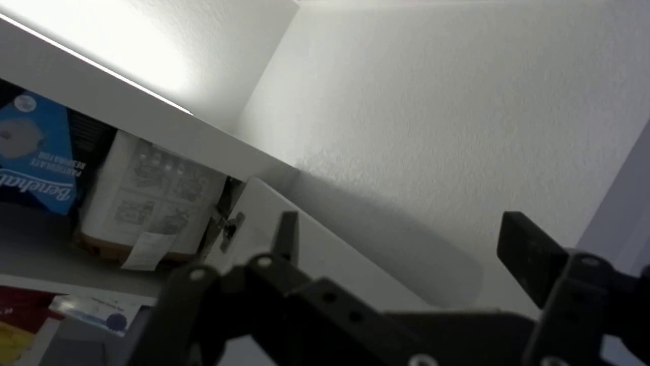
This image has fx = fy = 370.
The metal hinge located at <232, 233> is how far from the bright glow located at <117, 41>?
Roughly 484 millimeters
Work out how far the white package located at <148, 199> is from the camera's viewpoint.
Roughly 563 millimeters
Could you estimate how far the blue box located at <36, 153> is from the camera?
Roughly 485 millimeters
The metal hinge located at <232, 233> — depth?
Roughly 550 millimeters
